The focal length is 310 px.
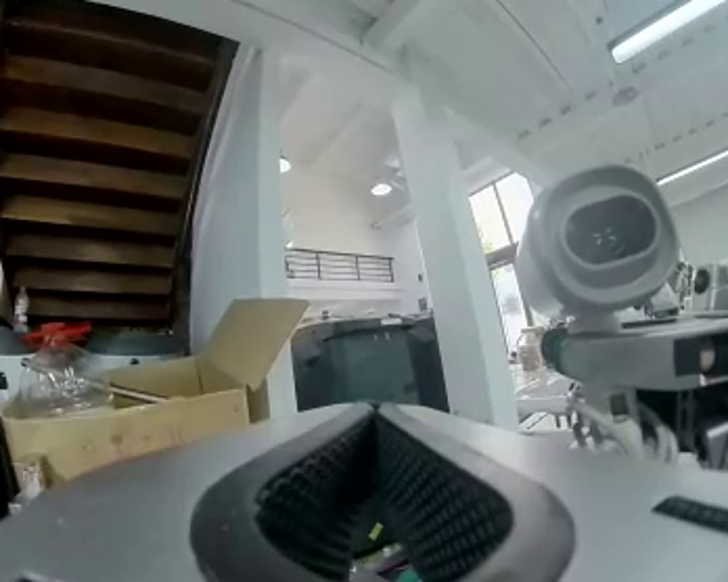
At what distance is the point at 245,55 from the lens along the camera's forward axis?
4.672ft

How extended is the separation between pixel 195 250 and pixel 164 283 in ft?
1.288

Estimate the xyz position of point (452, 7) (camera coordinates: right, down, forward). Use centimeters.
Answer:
(50.8, -159.9, 134.0)

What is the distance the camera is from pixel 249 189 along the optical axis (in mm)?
1200

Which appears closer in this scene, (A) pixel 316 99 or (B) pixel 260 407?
(B) pixel 260 407

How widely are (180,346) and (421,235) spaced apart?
144.5cm

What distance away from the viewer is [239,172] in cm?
136.9

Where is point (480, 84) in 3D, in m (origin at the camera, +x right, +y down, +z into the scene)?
(0.862, -1.507, 1.951)

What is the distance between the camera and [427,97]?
5.402 feet

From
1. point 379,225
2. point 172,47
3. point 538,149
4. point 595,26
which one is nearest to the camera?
point 172,47

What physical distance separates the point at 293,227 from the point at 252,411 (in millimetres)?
3256

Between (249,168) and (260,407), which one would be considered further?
(249,168)

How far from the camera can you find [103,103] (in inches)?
48.89

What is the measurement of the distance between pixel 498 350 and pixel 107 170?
2.382 meters

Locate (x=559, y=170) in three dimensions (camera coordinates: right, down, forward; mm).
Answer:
(2270, -1350, 3123)

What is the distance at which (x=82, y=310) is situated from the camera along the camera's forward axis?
6.316 ft

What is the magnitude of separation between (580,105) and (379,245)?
3.364 m

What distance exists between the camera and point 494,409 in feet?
4.316

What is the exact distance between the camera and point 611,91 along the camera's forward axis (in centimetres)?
192.3

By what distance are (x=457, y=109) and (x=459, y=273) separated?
52.36 inches

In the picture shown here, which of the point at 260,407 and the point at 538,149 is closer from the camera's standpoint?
the point at 260,407

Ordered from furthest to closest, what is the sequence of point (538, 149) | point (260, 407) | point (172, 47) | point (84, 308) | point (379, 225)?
point (379, 225), point (538, 149), point (84, 308), point (172, 47), point (260, 407)

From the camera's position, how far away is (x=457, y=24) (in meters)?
1.450
